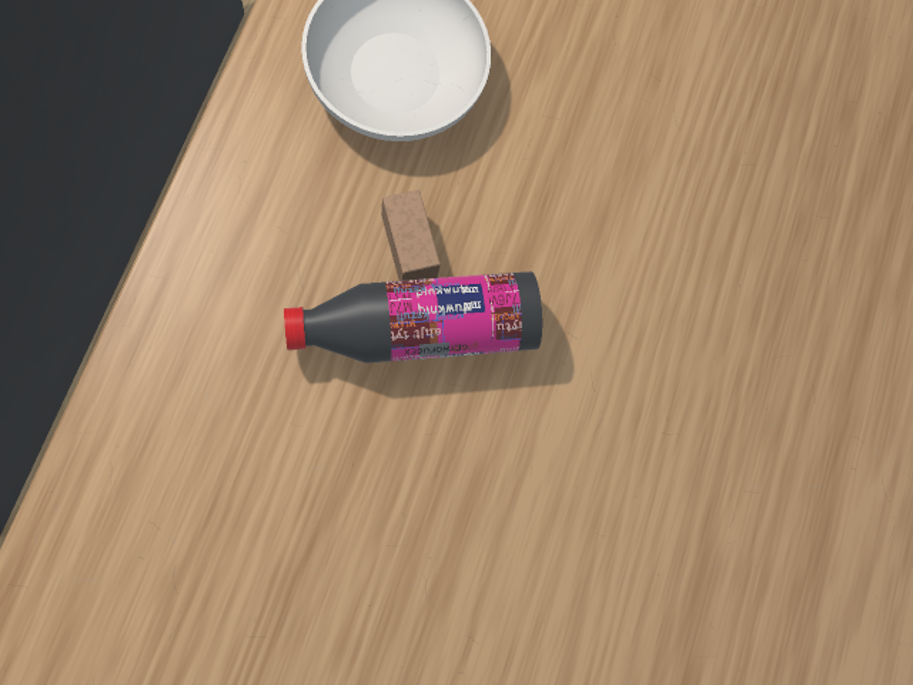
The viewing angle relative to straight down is 15 degrees.
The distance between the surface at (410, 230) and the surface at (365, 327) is 8.8 centimetres.
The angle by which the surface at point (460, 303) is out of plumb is 87 degrees.
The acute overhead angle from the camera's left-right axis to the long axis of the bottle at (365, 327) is 6 degrees.
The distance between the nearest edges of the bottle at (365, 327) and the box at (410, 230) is 0.5 centimetres.
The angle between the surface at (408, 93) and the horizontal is 0 degrees.
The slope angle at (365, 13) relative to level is 30 degrees.
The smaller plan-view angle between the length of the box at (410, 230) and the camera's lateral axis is 75 degrees.
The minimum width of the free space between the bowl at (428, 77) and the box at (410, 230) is 4.2 centimetres.
